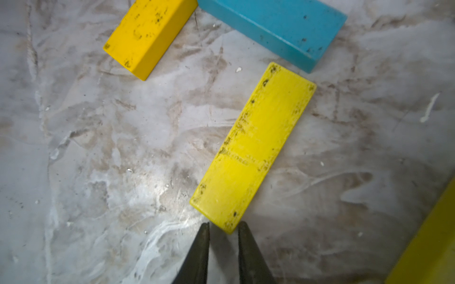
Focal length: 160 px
1. In the real world, how wide is the short yellow plank at (x=259, y=132)?
3 cm.
2. Determine the length of the short yellow plank at (x=259, y=132).
9 cm.
